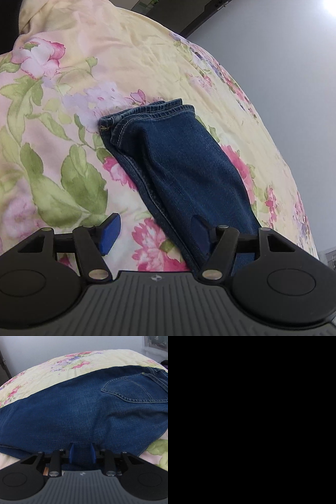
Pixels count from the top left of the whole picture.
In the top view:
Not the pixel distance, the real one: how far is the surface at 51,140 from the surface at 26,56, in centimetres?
9.5 centimetres

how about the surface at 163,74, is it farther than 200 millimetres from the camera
yes

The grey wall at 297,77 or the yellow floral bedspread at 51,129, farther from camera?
the grey wall

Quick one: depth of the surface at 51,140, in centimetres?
13.4 centimetres

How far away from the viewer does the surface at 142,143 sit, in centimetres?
19.7 centimetres

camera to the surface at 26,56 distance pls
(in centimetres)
12.3 centimetres

